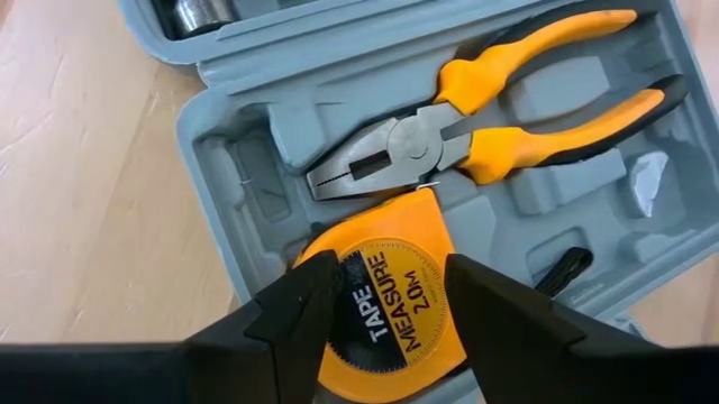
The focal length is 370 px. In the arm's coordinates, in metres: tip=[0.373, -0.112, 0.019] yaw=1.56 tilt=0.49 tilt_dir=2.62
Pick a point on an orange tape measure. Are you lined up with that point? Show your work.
Orange tape measure: at (387, 297)
Spot straight below the gripper: (396, 268)
Error right in the picture ≈ -0.006 m
Error up in the picture ≈ -0.007 m
Picture right, in the arm's axes = (cos(yaw), sin(yaw)) = (cos(1.56), sin(1.56)) = (0.011, 1.000)
Picture up, in the arm's axes = (-sin(yaw), cos(yaw)) = (-1.000, 0.011)
Move = error right · picture right + error up · picture up = -0.006 · (0.011, 1.000) + (-0.007) · (-1.000, 0.011) = (0.007, -0.006) m
Goal = tip + move = (0.373, -0.112) + (0.007, -0.006) = (0.380, -0.118) m
Length of the move = √(0.007² + (-0.006)²) = 0.009 m
Lined up (within 0.02 m)? 0.009 < 0.02, so yes
